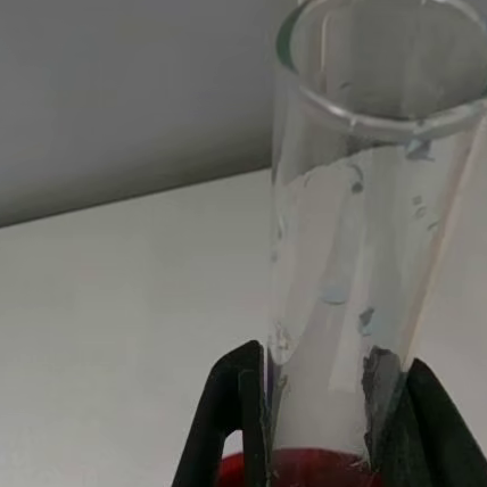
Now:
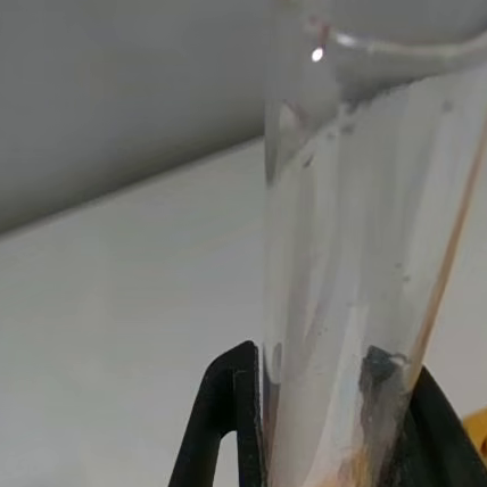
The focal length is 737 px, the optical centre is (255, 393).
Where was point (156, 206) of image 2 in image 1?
out of view
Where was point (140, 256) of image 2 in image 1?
out of view
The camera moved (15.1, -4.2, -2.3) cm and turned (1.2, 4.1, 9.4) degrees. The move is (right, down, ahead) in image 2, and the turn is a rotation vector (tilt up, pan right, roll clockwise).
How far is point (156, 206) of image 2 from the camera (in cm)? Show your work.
Match in image 1: out of view, so can't triangulate
Estimated depth ≈ 31.7 cm
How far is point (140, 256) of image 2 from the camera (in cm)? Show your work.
Match in image 1: out of view, so can't triangulate
Estimated depth ≈ 30.9 cm
